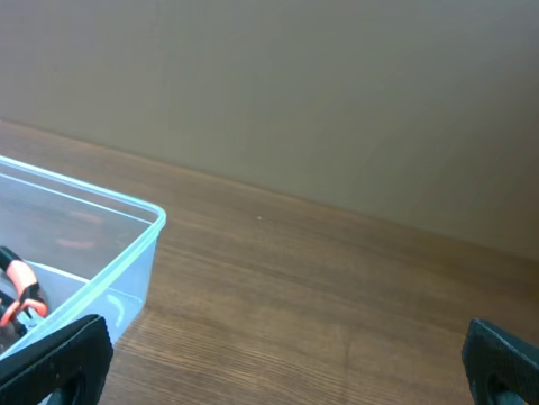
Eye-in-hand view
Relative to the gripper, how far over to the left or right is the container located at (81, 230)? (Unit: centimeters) Probably 19 centimeters to the left.
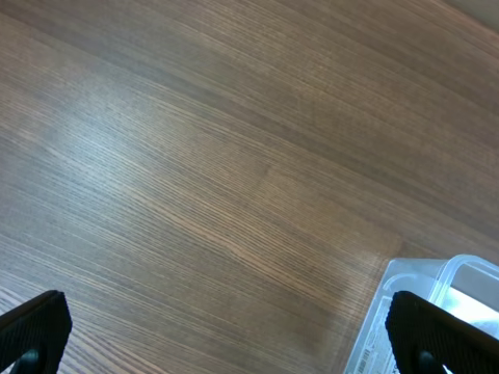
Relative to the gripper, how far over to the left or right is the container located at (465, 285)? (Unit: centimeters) Probably 25 centimeters to the right.
